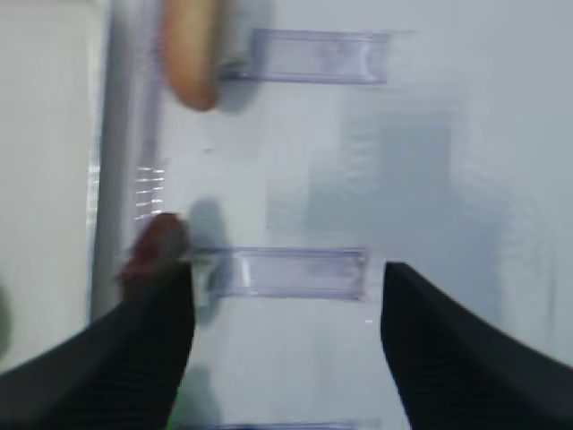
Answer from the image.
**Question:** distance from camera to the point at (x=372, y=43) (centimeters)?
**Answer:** 30

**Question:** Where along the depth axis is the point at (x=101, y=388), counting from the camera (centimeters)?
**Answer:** 7

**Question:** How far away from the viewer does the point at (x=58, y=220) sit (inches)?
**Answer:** 12

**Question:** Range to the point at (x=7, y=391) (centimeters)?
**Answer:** 6

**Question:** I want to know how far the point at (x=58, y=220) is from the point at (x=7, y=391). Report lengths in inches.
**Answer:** 11

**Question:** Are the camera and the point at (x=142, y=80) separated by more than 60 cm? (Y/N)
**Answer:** N

